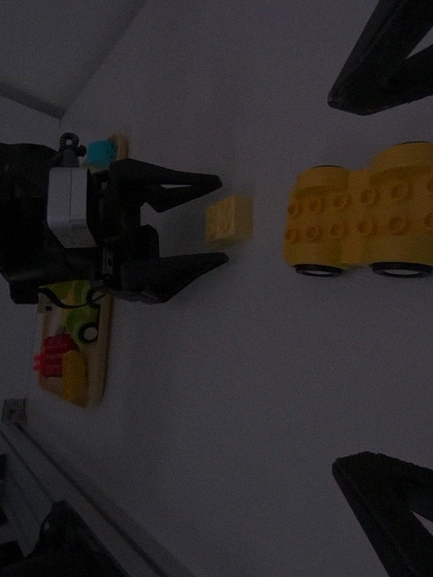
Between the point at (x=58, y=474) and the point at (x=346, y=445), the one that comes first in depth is the point at (x=346, y=445).
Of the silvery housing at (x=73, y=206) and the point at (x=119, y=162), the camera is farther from the point at (x=119, y=162).
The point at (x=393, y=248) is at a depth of 158 millimetres.
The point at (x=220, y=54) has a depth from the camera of 344 millimetres.
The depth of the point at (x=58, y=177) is 217 millimetres.
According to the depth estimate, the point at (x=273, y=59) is 283 millimetres from the camera.
